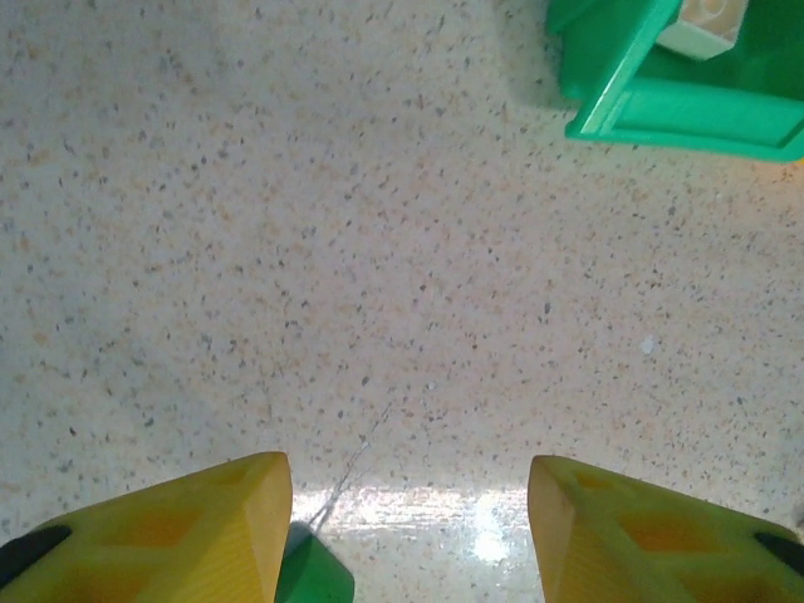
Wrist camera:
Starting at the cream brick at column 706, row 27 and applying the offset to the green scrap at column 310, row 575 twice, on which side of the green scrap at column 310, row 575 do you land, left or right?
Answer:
Left
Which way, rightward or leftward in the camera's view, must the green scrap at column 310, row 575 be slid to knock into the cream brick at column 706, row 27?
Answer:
Rightward
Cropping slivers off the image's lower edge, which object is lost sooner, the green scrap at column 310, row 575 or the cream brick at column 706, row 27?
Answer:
The green scrap
